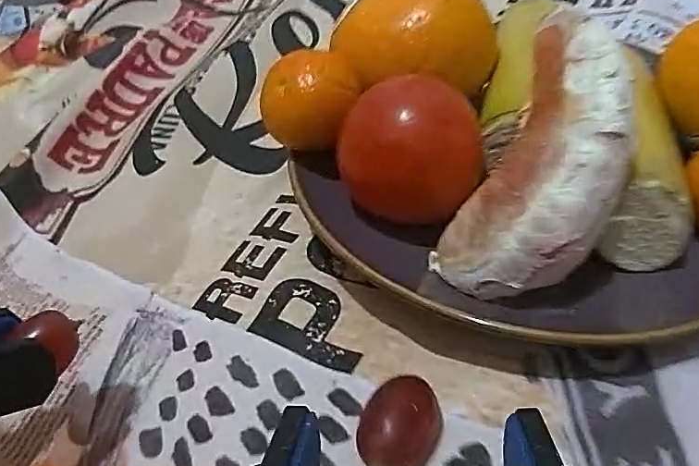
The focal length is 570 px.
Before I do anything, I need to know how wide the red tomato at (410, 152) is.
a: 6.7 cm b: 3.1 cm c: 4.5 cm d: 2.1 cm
c
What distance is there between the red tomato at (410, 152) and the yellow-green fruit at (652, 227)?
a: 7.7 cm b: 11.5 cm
a
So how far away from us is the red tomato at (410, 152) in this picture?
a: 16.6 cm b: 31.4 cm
a
